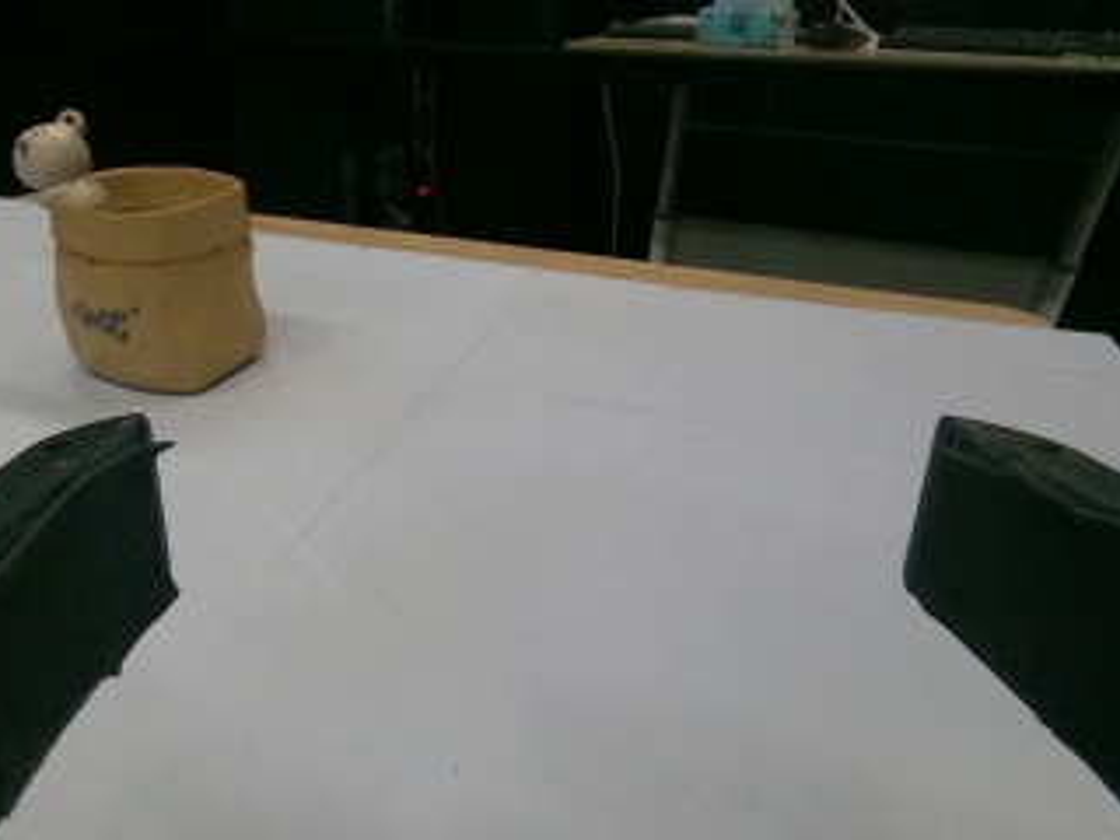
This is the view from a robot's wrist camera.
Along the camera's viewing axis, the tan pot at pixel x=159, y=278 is 0.29 m out.
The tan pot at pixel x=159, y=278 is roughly 0.08 m across.
